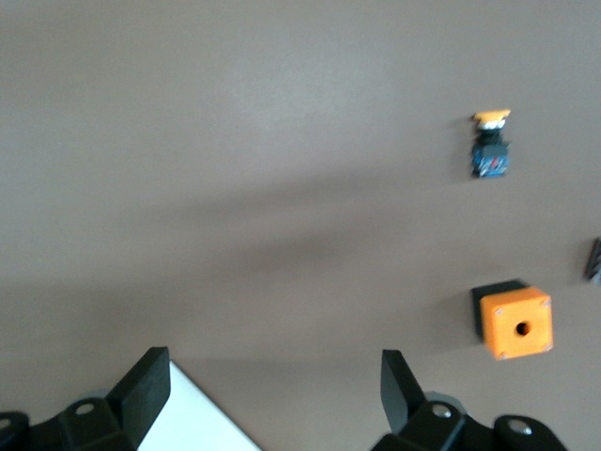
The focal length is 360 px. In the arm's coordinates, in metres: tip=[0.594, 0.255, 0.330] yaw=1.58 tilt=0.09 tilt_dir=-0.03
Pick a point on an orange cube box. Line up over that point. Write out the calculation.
Orange cube box: pixel (512, 310)
Where the gripper would land: (293, 220)
Error right in the picture ≈ 0.280 m
Error up in the picture ≈ -0.112 m
Picture right, in the arm's axes = (cos(yaw), sin(yaw)) = (cos(1.58), sin(1.58)) = (-0.009, 1.000)
Picture up, in the arm's axes = (-sin(yaw), cos(yaw)) = (-1.000, -0.009)
Move = error right × picture right + error up × picture up = 0.280 × (-0.009, 1.000) + (-0.112) × (-1.000, -0.009) = (0.109, 0.281) m
Goal = tip + move = (0.594, 0.255) + (0.109, 0.281) = (0.703, 0.536) m
Distance to move = √(0.109² + 0.281²) = 0.301 m
Lined up to begin with (within 0.02 m)? 0.301 ≥ 0.02, so no
